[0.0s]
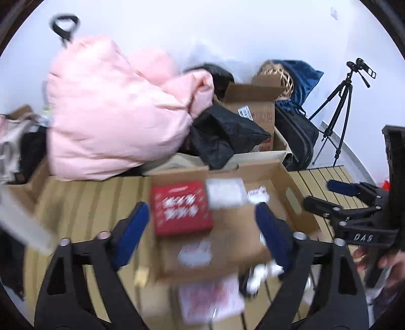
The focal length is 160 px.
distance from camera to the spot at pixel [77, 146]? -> ~26.1 cm.
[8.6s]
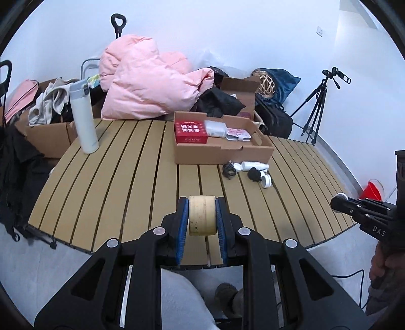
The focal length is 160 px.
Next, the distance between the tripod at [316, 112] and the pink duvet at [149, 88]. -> ~126.6 cm.
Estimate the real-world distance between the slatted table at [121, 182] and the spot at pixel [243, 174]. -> ~33.4 cm.
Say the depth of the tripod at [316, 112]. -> ~99.4 cm.
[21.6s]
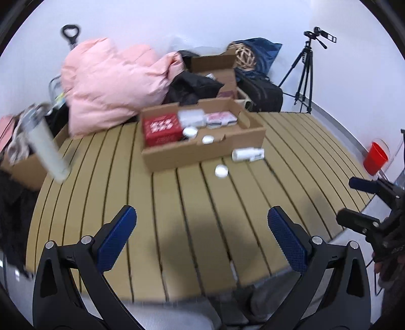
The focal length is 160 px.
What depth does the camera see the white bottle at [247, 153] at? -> ~36.5 cm.
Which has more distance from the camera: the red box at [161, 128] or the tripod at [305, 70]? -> The tripod.
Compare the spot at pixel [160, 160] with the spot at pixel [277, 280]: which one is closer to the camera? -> The spot at pixel [277, 280].
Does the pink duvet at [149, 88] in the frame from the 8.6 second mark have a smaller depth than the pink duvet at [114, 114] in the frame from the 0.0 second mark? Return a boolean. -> False
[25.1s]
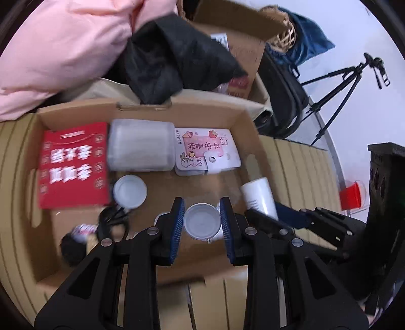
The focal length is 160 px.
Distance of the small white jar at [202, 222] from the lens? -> ~10.7 cm.
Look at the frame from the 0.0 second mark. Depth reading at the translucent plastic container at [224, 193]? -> ~30.5 cm.
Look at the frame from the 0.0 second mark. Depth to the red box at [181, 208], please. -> ~28.0 cm.
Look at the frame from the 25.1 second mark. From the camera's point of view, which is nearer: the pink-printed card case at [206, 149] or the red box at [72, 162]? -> The red box.
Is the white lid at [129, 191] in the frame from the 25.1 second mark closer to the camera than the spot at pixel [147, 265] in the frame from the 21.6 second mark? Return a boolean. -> True
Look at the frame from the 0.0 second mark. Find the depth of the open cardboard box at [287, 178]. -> ~32.0 cm.
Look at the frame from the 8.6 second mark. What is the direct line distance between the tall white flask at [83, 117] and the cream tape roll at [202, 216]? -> ~41.3 cm.
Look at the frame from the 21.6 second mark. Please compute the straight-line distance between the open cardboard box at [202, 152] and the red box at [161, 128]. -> ~14.7 cm.
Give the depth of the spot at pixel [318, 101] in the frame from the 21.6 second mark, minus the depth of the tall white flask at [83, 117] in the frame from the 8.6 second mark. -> 135.5 cm.
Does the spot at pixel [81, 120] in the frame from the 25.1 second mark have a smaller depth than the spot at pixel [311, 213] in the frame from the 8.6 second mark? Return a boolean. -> True
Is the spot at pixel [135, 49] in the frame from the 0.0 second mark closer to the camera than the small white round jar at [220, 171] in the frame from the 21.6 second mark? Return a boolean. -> False
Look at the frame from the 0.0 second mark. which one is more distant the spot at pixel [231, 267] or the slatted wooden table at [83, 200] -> The slatted wooden table at [83, 200].
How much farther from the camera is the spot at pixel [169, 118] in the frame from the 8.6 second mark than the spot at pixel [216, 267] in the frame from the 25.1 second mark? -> 49.3 cm.
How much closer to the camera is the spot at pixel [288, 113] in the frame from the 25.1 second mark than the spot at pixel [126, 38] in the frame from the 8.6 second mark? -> 22.6 cm.
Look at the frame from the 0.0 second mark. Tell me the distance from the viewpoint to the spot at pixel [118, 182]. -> ~34.5 cm.
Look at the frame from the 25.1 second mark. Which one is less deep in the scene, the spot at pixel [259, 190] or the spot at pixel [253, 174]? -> The spot at pixel [259, 190].
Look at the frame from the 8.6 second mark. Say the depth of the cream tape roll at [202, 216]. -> ~10.8 cm.
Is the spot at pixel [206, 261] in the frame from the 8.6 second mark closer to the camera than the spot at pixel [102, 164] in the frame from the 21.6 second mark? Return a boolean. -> True
